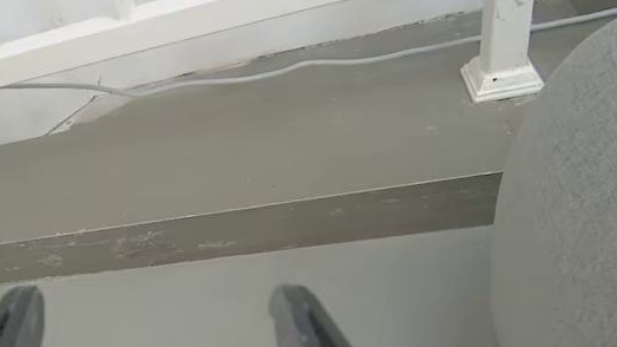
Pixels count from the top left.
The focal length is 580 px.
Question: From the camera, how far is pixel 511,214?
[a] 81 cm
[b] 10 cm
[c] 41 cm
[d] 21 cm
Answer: c

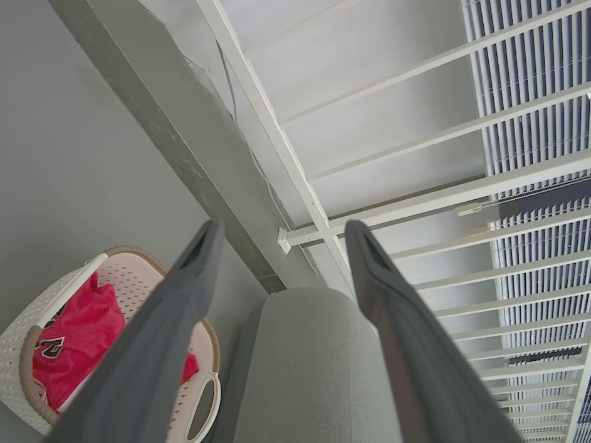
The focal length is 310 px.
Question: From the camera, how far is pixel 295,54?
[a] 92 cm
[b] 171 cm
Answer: a

